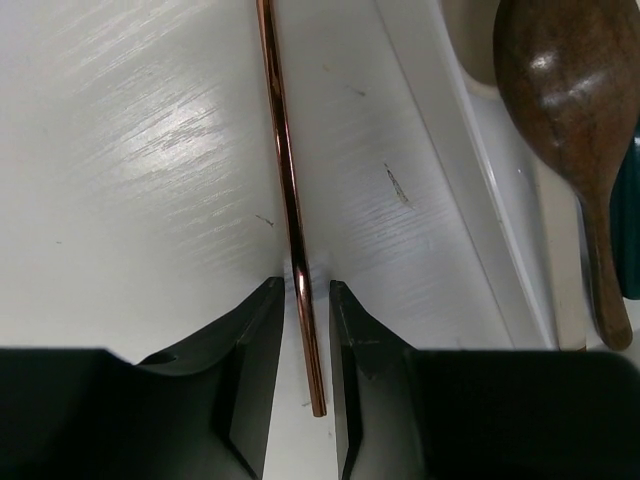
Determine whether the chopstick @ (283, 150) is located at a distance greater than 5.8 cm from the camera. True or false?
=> true
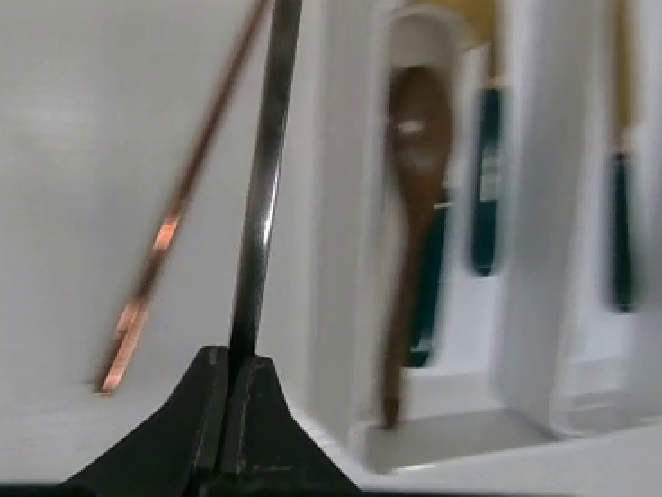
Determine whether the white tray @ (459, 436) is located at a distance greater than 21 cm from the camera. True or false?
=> true
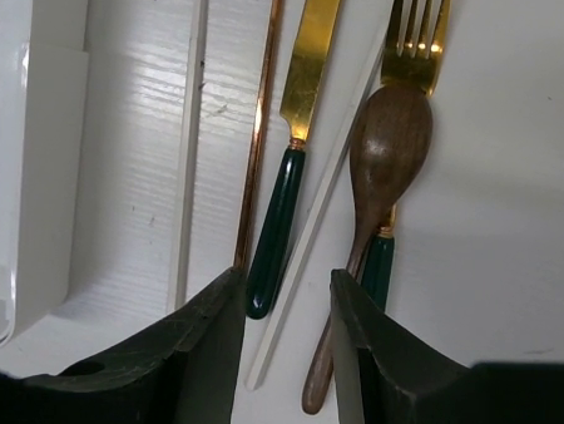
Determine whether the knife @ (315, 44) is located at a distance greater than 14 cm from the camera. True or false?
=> true
